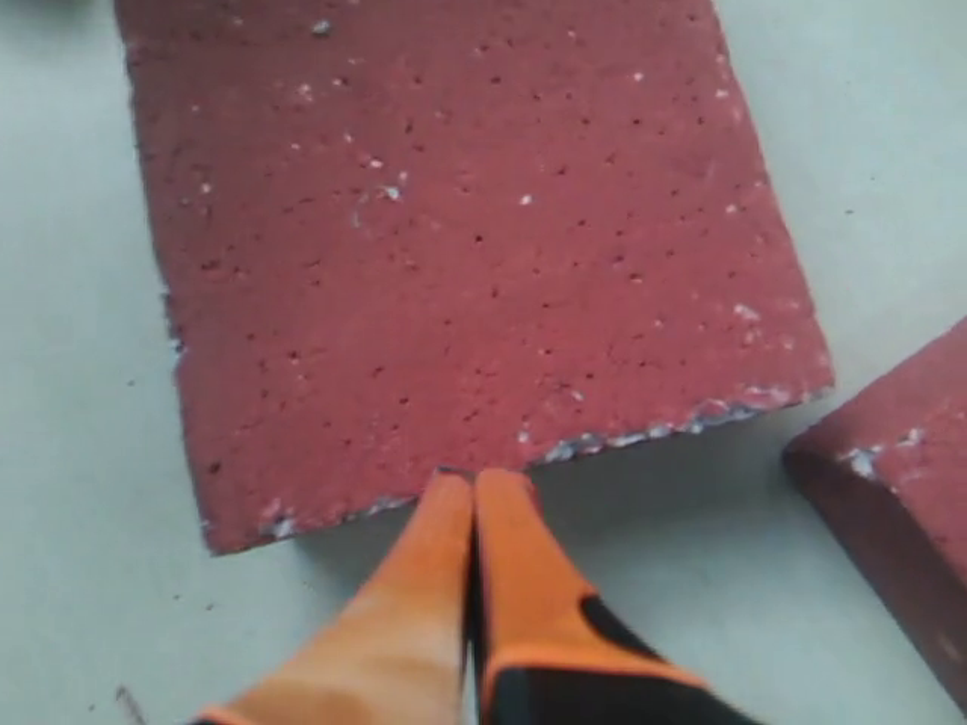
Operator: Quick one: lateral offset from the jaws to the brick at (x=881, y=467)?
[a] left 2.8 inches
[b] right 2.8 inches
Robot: [b]
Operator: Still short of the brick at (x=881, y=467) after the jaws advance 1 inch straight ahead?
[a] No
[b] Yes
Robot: [a]
